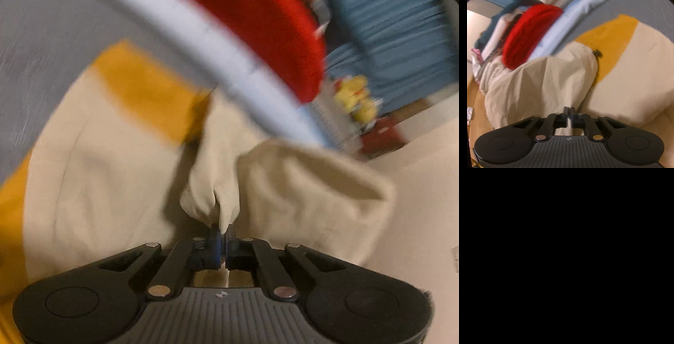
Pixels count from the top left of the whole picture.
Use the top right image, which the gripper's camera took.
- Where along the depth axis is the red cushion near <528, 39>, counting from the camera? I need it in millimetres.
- 556 mm from the camera.
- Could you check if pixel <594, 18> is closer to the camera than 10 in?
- no
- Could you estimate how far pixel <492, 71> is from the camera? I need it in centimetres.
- Roughly 70.7 cm from the viewpoint.
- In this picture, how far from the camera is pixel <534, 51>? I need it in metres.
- Roughly 0.608 m from the viewpoint.
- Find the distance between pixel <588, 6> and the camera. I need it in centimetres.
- Close to 34.4 cm.
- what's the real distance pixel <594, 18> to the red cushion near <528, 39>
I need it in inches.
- Straight line: 17.8 in.
